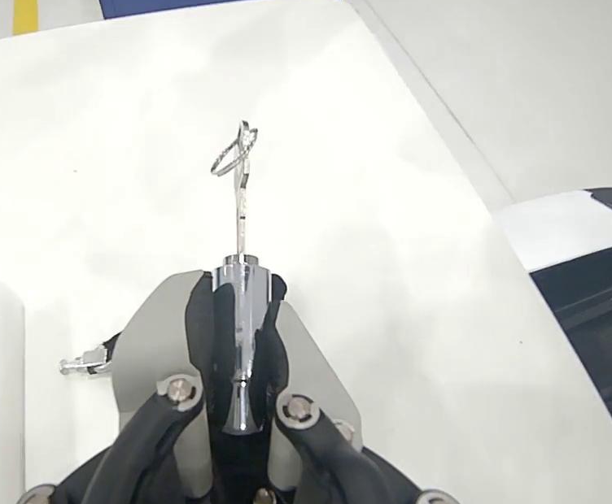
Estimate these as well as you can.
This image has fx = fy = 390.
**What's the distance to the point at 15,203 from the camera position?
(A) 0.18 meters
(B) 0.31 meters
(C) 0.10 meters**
(B)

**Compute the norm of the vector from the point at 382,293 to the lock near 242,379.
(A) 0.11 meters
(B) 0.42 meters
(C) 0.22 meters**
(C)

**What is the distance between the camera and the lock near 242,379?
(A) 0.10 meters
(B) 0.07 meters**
(A)

